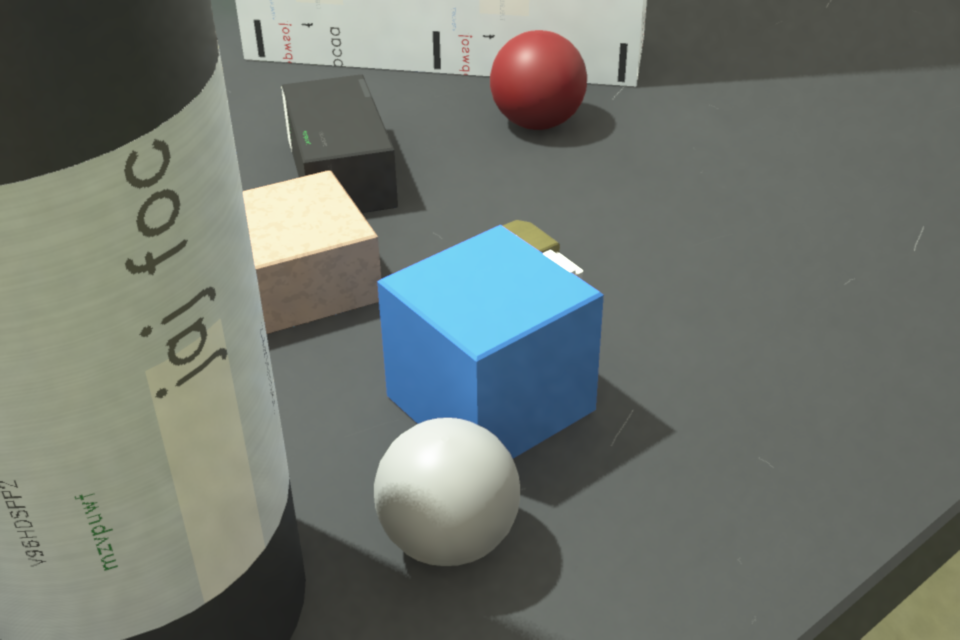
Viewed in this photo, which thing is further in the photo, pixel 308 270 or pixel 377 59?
pixel 377 59

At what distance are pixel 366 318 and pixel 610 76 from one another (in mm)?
204

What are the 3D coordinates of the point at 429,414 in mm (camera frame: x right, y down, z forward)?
(-15, 29, 349)

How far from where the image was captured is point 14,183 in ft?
0.592

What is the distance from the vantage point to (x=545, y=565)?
31.5 centimetres

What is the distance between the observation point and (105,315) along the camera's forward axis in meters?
0.202

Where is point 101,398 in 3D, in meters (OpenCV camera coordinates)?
(-0.070, 0.015, 0.211)

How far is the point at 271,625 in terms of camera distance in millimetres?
284

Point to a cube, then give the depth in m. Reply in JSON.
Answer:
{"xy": [492, 339], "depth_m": 0.318}

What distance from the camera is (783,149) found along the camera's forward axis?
49.2 cm

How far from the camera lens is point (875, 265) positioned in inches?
16.71

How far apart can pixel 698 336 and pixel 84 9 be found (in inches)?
10.37

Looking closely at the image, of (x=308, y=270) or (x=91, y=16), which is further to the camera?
(x=308, y=270)

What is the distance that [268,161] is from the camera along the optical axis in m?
0.490

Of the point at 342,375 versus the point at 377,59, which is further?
the point at 377,59

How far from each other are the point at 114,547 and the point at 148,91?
9.7 cm

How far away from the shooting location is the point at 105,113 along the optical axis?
18.4 cm

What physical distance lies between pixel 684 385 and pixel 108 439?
0.208 m
